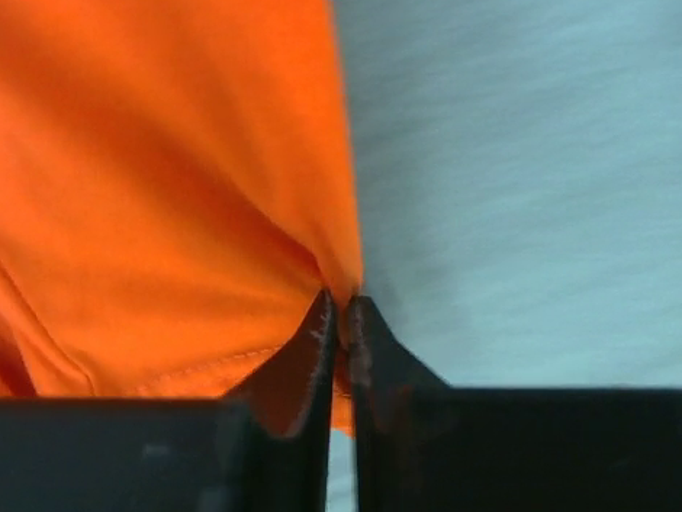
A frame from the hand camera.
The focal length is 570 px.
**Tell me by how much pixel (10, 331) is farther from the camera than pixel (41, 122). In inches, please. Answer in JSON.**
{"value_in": 1.1}

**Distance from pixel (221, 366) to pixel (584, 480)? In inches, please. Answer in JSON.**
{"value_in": 5.4}

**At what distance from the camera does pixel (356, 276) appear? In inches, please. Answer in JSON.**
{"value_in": 5.9}

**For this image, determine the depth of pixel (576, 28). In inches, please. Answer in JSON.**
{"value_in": 4.9}

